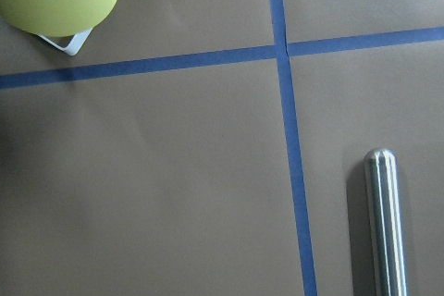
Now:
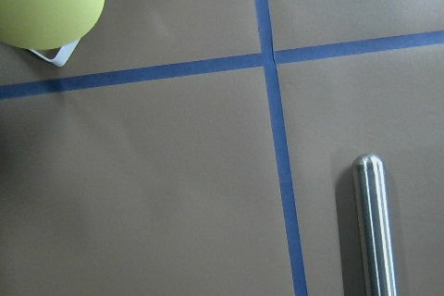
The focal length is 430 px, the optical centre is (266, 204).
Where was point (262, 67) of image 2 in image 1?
[275, 60]
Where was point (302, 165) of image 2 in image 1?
[314, 158]
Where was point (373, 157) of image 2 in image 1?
[385, 152]
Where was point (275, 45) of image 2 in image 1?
[288, 37]
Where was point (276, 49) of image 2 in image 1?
[289, 41]
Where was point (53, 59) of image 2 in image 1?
[65, 48]
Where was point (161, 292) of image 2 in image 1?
[170, 284]
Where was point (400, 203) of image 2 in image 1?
[411, 198]
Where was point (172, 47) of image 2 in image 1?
[185, 38]
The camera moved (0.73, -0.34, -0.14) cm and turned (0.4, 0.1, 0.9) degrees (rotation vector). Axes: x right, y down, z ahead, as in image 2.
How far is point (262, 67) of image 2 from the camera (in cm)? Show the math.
Same point in image 1: (275, 60)
Lens distortion: small
Corrected for the turn = (275, 60) rotated by (-0.4, -0.1, -0.9) degrees = (272, 63)
Shift in x = 272 - 262 = 10 px
Pixels from centre = 272 - 266 = 6 px
Depth = (focal length × move right - pixels from centre × move ahead) / shift = (430 × 0.73 - 6 × (-0.14)) / 10 = (313.9 - (-0.84)) / 10 = 314.74 / 10 = 31.5 cm
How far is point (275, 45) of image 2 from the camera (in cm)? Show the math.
Same point in image 1: (288, 37)
Lens distortion: small
Corrected for the turn = (288, 37) rotated by (-0.4, -0.1, -0.9) degrees = (285, 40)
Shift in x = 285 - 275 = 10 px
Pixels from centre = 285 - 266 = 19 px
Depth = (focal length × move right - pixels from centre × move ahead) / shift = (430 × 0.73 - 19 × (-0.14)) / 10 = (313.9 - (-2.66)) / 10 = 316.56 / 10 = 31.7 cm
